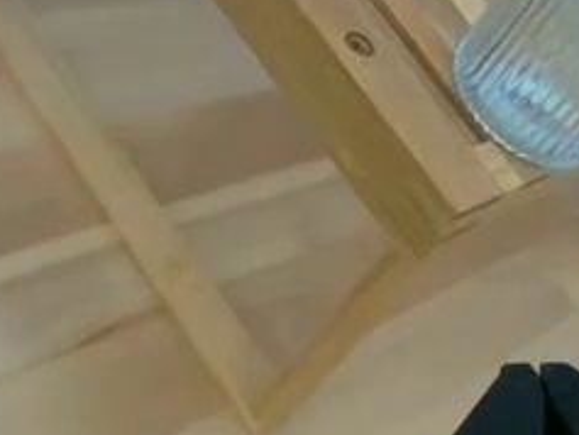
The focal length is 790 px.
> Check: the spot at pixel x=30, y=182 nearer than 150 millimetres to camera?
no
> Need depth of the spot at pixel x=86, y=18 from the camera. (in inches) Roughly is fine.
17 inches
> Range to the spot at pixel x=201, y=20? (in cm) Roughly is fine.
45 centimetres
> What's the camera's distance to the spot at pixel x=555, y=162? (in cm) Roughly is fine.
23 centimetres
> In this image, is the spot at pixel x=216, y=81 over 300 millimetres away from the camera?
yes
